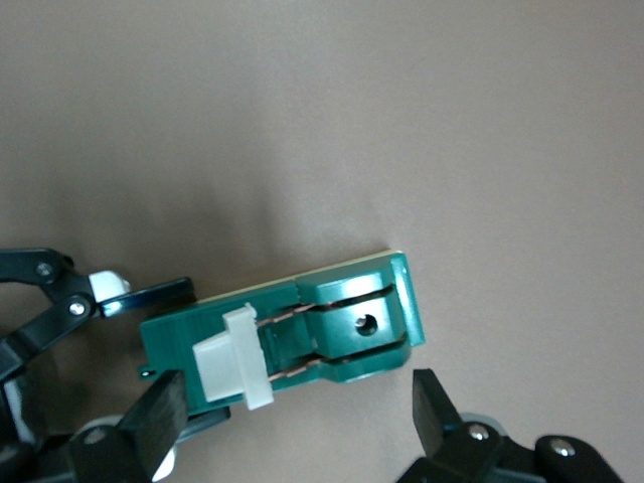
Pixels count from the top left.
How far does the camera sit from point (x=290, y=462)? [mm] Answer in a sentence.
In camera coordinates, point (x=290, y=462) has a depth of 200 mm.
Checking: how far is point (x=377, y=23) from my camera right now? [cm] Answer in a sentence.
Relative to the camera, point (x=377, y=23) sits at a depth of 20.3 cm.
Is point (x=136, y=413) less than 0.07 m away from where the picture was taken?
No.
